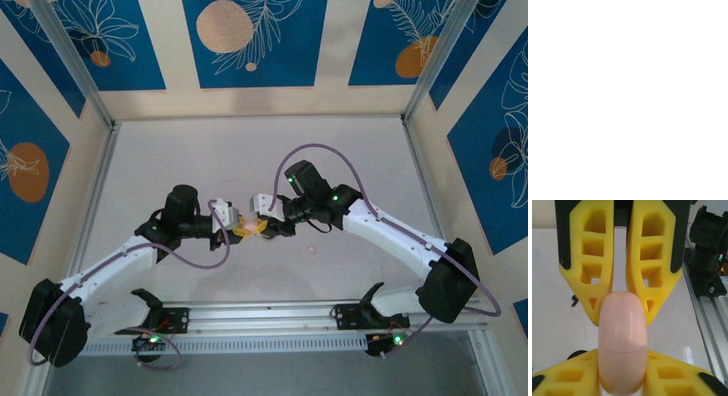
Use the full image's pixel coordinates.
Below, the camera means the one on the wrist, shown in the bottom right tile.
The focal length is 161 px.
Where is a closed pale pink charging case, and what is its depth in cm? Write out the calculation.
Pixel: (622, 335)
Edges: (598, 343), (647, 343)
Size in pixels = 647 - 598 = 49 px
Actual size ≈ 1.9 cm
Depth = focal length × actual size / size in pixels = 161 × 1.9 / 49 = 6.2 cm
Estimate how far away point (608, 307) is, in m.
0.068
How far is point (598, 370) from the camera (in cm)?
6.5
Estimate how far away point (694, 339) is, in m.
0.296
